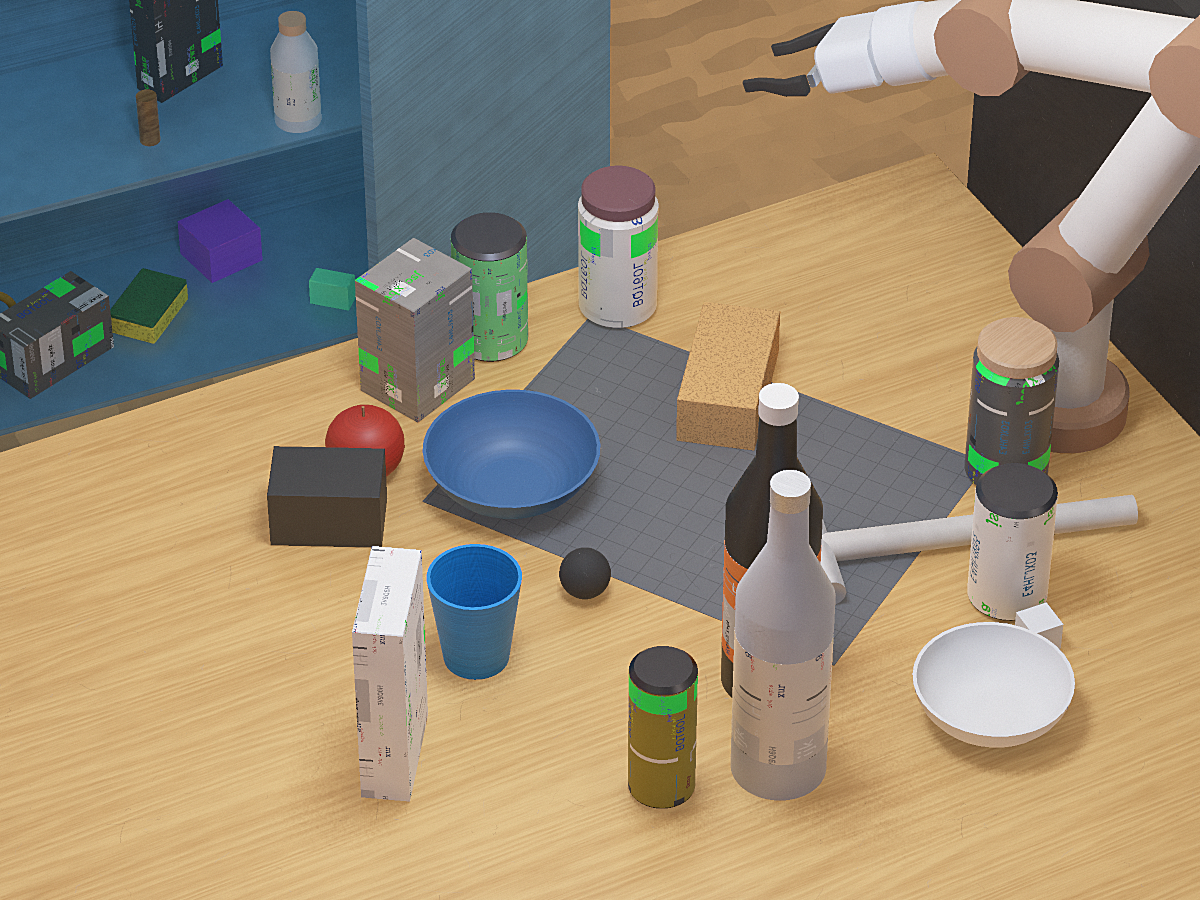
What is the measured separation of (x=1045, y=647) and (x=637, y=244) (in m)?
0.55

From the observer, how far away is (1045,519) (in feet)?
10.68

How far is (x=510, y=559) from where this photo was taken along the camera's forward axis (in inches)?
127.88

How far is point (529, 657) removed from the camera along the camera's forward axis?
3.29m

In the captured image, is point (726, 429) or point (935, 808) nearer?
point (935, 808)

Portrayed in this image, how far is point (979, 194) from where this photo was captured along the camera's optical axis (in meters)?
3.84

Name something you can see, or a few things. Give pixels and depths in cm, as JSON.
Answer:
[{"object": "can", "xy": [495, 282], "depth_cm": 350.3}]

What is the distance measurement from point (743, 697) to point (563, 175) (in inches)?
61.44

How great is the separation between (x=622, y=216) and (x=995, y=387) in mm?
378

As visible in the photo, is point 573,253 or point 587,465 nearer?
point 587,465

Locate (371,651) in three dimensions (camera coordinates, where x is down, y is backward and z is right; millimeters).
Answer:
(153, -3065, -173)

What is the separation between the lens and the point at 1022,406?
11.028ft

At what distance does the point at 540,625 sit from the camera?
3.32m

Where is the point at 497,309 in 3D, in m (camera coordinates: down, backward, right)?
(-0.122, -3.523, -0.089)

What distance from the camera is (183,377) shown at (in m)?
4.63

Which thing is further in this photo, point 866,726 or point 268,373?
point 268,373

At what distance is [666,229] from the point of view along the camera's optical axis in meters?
4.85

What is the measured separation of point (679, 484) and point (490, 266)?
0.826 feet
